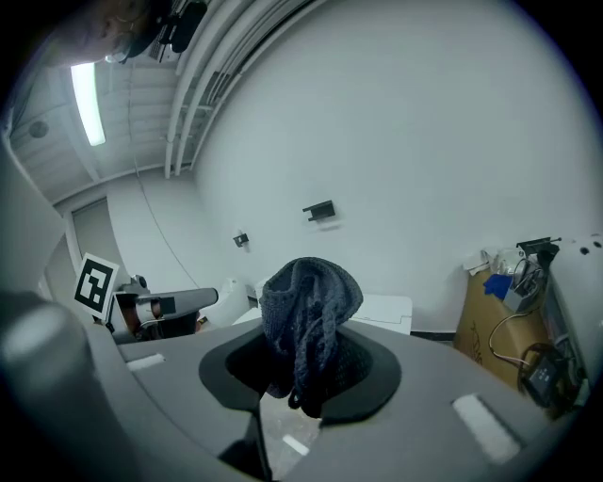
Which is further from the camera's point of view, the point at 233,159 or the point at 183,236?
the point at 183,236

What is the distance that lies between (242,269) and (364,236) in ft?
5.86

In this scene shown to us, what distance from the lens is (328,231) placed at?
949 mm

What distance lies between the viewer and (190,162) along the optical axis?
191.7cm

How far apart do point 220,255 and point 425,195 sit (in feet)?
9.22

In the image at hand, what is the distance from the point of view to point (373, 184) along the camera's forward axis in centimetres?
66.8

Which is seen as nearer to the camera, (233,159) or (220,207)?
(233,159)

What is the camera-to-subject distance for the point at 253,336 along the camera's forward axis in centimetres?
6.9

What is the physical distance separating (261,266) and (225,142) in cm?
149.4

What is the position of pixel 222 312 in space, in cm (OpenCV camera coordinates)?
(-100.3, 85.8, 157.4)

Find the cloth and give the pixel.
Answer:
[310,306]

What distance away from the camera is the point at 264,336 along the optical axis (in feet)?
0.25

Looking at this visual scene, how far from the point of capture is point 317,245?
1050 mm

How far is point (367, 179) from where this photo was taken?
67.4 centimetres

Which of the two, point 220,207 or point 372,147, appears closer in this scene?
point 372,147

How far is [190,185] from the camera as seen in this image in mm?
2076

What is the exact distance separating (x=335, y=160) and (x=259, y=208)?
0.83 metres

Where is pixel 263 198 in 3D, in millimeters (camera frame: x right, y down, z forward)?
(-341, -420, 1208)
